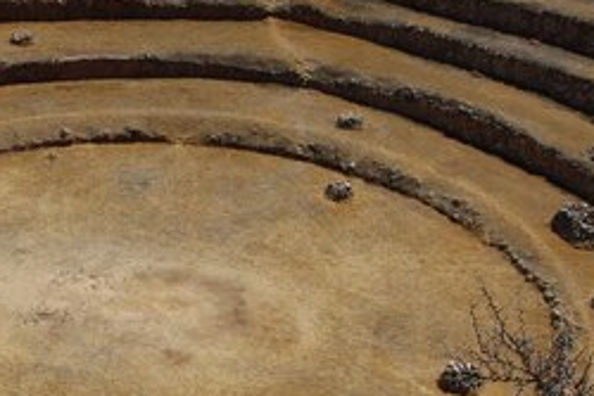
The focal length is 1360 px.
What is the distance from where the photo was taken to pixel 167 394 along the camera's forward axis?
108 ft

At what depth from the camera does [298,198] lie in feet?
138

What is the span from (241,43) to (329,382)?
18315 millimetres

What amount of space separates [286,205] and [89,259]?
6.81 meters

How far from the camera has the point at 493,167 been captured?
4390cm

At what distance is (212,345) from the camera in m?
35.0

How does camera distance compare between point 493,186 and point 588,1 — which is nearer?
point 493,186

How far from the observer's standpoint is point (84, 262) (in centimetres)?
3778

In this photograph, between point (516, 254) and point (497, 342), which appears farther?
point (516, 254)

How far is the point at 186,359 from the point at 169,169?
10.0m

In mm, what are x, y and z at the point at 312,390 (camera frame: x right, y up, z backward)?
(377, -4741, -33619)

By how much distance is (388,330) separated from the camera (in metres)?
36.1

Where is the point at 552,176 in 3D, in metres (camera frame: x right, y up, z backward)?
(7.85, 0.64, -43.39)

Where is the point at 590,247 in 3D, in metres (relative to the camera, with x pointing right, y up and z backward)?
(8.28, -1.44, -39.86)

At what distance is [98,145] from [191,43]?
6701 mm

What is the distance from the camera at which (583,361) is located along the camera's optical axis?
34.8 meters

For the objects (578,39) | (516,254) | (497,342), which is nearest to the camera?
(497,342)

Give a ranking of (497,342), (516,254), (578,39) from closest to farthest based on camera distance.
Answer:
(497,342), (516,254), (578,39)

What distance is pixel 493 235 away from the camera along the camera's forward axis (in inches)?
1578

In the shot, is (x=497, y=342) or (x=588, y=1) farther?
(x=588, y=1)

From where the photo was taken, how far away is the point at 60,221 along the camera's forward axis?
3954cm

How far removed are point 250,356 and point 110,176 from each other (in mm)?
9982

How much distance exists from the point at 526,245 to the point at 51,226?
1364cm
